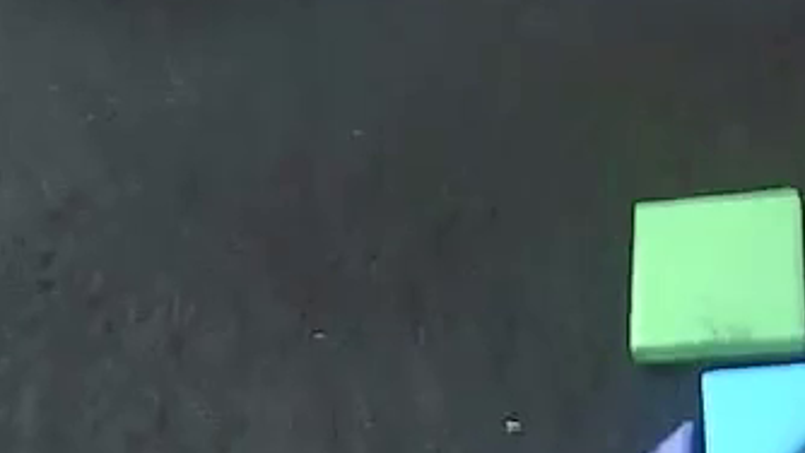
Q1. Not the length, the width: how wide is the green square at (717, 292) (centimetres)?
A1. 3.4 cm

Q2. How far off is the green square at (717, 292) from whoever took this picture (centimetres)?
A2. 22.0 cm

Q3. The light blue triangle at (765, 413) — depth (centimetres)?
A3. 20.7 cm

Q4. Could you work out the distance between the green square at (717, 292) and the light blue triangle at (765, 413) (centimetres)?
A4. 2.8 cm

